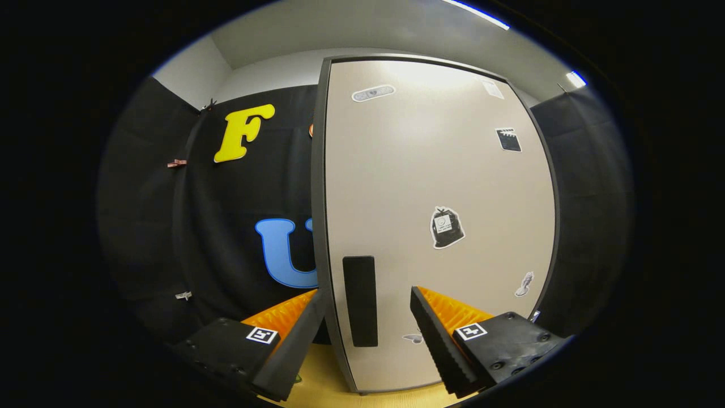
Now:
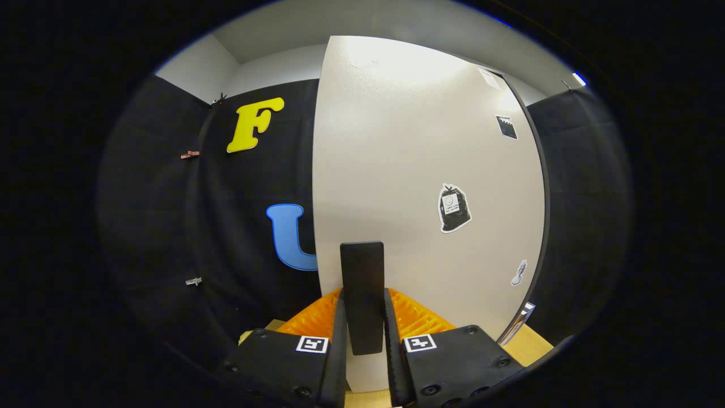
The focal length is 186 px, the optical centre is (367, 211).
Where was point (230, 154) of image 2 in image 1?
[218, 164]
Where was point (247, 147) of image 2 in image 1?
[235, 157]
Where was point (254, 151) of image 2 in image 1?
[242, 161]
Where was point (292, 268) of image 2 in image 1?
[284, 285]
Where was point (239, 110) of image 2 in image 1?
[228, 117]
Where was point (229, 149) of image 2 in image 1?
[216, 159]
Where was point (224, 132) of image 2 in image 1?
[212, 140]
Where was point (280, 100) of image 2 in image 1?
[270, 107]
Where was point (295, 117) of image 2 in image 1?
[286, 125]
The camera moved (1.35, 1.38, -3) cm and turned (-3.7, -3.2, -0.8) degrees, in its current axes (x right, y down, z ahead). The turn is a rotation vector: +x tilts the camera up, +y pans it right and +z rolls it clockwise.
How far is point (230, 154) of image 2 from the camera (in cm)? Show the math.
Match in image 1: (218, 164)
Lens distortion: too large to triangulate
Depth by eye ≈ 63.8 cm
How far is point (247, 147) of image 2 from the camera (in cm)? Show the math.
Match in image 1: (235, 157)
Lens distortion: too large to triangulate
Depth by eye ≈ 64.5 cm
